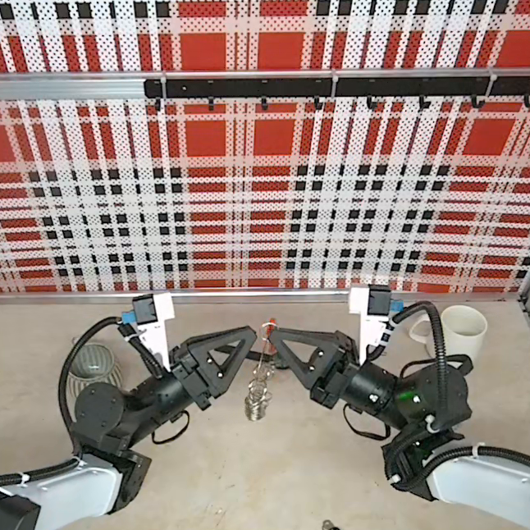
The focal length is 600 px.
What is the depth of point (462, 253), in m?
1.219
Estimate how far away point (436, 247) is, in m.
1.218
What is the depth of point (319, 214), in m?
1.161
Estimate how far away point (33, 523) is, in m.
0.505
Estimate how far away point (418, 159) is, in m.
1.060
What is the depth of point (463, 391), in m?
0.645
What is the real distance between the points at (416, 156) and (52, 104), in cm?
62.3
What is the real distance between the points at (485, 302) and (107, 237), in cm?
79.5
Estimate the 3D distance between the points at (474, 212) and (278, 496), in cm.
65.9
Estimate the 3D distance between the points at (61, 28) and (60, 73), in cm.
6.6
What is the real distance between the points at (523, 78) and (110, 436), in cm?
80.9
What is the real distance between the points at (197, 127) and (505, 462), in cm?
71.5
